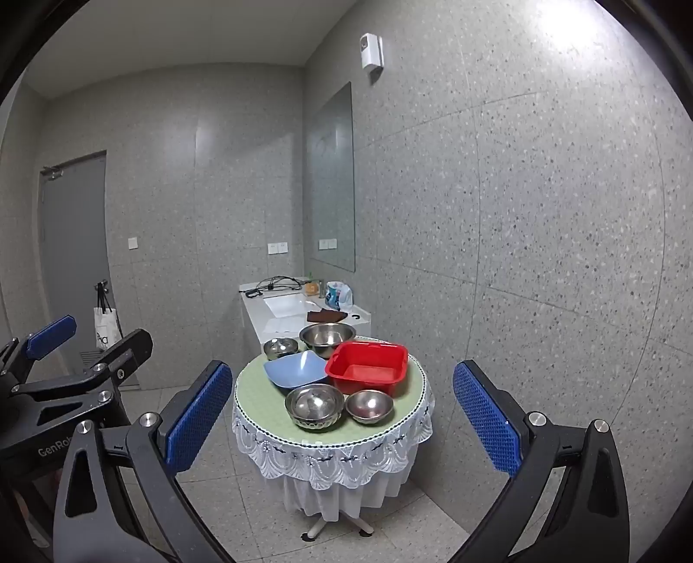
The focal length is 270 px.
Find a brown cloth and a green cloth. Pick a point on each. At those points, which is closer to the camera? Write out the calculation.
Brown cloth: pixel (323, 315), depth ≈ 146.4 cm
Green cloth: pixel (258, 397), depth ≈ 66.9 cm
Depths: 66.9 < 146.4
Closer: green cloth
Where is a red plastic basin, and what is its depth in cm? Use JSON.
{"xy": [357, 366], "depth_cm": 84.8}
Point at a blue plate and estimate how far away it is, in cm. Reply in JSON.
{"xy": [289, 372], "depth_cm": 77.6}
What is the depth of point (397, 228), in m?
1.106
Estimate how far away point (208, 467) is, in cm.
120.3
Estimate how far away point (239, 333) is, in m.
2.164
